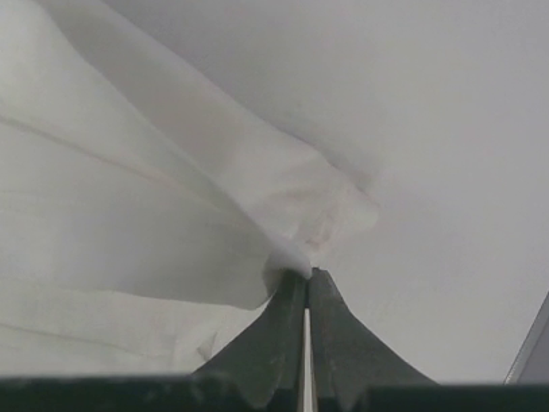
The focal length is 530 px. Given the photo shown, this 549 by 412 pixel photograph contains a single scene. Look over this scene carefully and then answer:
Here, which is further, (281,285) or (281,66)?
(281,66)

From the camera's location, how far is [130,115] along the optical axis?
0.234 metres

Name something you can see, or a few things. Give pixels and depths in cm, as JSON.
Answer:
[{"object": "bunched hem", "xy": [54, 157], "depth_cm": 23.4}]

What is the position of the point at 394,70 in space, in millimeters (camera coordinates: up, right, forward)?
(75, 66, 280)

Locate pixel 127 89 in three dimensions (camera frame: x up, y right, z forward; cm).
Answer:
(5.4, -6.7, 24.3)

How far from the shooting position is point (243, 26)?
0.257 meters

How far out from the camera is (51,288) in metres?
0.252

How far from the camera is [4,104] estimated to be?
0.737 ft

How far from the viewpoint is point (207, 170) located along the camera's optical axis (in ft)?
0.831

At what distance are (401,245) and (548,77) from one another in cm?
13.9

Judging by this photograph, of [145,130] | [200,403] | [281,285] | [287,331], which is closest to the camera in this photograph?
[200,403]

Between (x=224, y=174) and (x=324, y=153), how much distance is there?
55 mm

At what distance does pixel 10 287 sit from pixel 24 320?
18 millimetres

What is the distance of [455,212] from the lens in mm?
302

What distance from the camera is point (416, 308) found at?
0.301 meters

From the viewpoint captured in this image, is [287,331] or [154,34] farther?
[154,34]

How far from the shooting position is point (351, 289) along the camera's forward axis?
288 millimetres

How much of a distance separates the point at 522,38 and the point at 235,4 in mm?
173
